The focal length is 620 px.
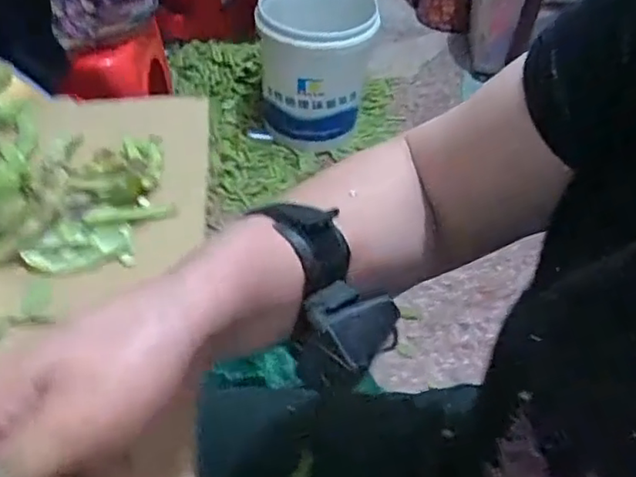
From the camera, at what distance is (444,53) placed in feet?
6.66

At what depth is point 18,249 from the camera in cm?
37.3

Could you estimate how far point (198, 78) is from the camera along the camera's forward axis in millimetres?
1692

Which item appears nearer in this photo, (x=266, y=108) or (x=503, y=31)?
(x=266, y=108)

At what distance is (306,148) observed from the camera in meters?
1.60

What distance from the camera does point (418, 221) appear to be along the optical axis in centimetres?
39.5

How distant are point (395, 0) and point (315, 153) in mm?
943

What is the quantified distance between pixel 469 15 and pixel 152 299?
6.717 feet

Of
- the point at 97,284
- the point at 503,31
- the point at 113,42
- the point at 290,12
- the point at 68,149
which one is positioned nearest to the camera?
the point at 97,284

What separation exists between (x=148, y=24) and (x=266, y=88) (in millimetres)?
413

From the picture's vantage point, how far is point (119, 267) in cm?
38.2

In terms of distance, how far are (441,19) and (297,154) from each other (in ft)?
3.18

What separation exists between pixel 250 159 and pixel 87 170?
3.705ft

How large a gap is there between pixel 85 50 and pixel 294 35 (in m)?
0.50

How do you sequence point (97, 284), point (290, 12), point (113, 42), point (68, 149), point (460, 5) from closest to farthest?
point (97, 284)
point (68, 149)
point (113, 42)
point (290, 12)
point (460, 5)

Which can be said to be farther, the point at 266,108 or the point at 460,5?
the point at 460,5

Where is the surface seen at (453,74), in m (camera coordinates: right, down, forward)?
(0.425, -0.517, 1.946)

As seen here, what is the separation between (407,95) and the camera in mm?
1862

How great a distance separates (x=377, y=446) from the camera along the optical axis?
520 mm

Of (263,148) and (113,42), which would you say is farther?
(263,148)

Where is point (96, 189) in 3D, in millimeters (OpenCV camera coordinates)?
(-159, -35, 432)

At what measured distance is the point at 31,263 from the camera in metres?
0.38

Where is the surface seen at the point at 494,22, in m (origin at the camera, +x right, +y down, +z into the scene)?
(0.509, -0.625, 1.791)
